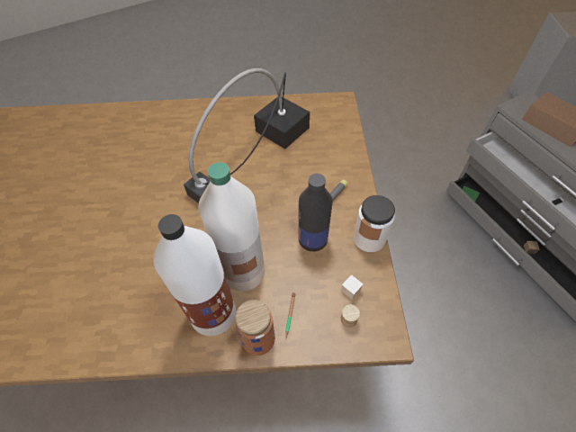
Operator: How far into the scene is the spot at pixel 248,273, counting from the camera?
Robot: 0.719m
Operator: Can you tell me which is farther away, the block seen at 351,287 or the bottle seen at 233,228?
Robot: the block
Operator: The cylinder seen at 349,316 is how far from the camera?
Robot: 0.707m
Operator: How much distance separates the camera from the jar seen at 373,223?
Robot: 0.732m
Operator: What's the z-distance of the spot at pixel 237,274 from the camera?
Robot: 0.711m
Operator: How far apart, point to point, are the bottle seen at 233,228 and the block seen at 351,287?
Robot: 0.282m
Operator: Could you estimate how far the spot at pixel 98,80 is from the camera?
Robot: 2.380m
